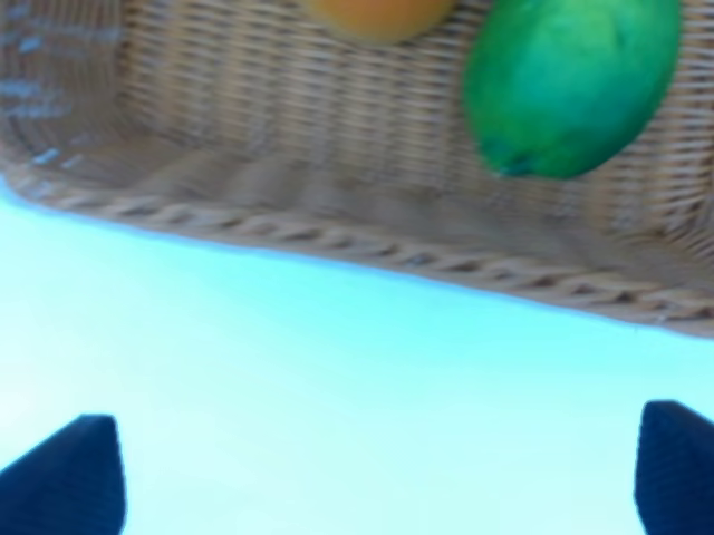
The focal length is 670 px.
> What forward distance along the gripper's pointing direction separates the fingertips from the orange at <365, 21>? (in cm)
about 14.2 cm
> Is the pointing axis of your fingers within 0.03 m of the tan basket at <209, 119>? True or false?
false
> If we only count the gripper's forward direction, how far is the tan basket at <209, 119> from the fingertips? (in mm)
about 169 mm
